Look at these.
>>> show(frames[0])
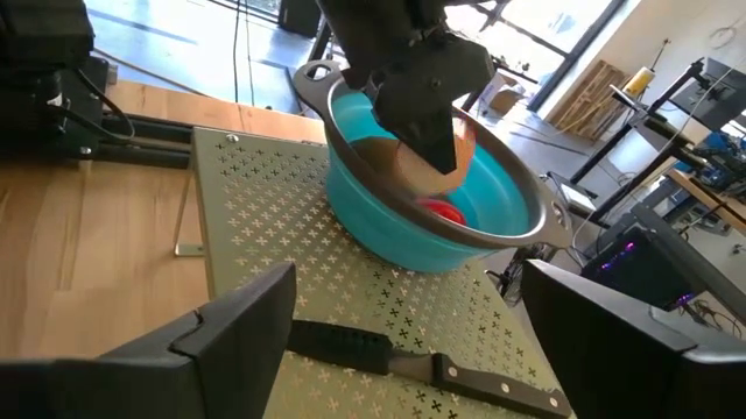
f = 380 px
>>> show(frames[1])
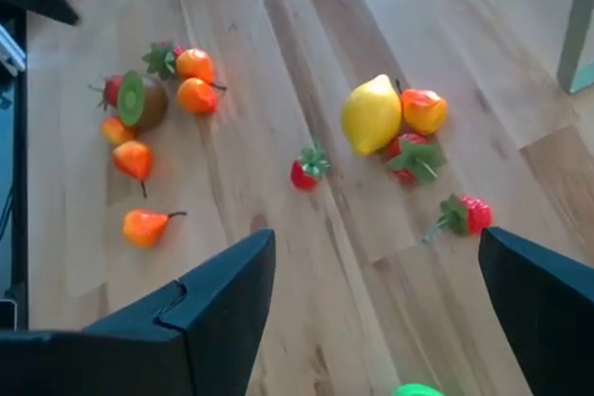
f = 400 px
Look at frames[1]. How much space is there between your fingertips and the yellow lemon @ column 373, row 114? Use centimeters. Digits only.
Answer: 17.5
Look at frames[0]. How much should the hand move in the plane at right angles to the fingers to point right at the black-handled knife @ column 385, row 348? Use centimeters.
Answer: left by 0.8, down by 10.1
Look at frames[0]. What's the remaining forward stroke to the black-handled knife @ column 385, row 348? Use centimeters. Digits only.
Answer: 8.5
